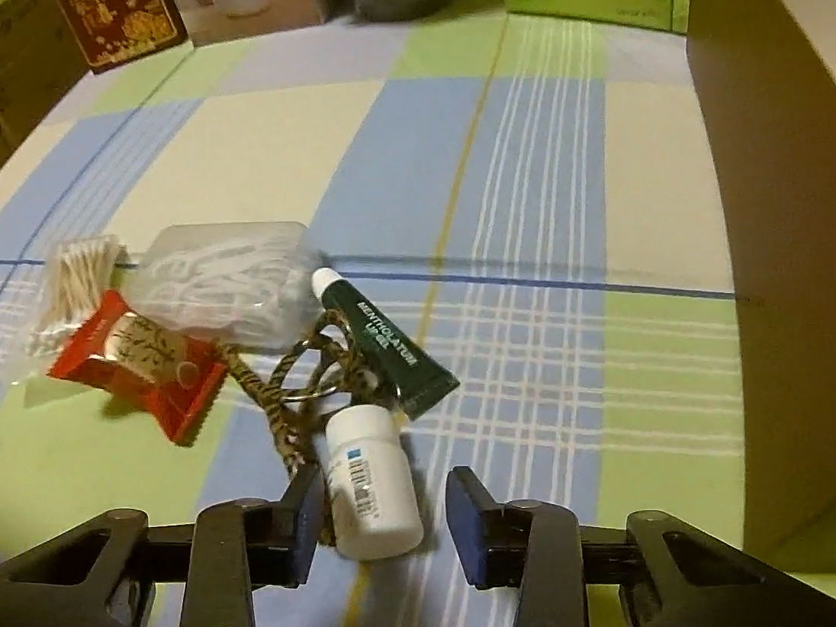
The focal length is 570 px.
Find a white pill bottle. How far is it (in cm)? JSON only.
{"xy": [373, 487], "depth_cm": 17.0}
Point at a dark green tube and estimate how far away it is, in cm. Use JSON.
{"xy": [388, 345], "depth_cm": 22.3}
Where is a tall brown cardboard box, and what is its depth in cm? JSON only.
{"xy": [789, 273], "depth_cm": 14.6}
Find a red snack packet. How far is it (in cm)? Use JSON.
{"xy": [140, 368], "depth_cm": 21.9}
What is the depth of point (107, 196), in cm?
34.9
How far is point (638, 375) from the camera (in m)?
0.202
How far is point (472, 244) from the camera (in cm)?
25.6
